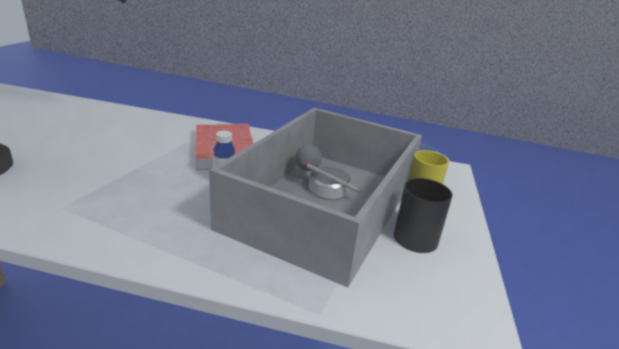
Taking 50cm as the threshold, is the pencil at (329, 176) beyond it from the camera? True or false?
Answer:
True
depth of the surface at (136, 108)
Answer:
117.1cm
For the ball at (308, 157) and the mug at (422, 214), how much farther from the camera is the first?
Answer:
16.3cm
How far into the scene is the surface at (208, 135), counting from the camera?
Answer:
98.7cm
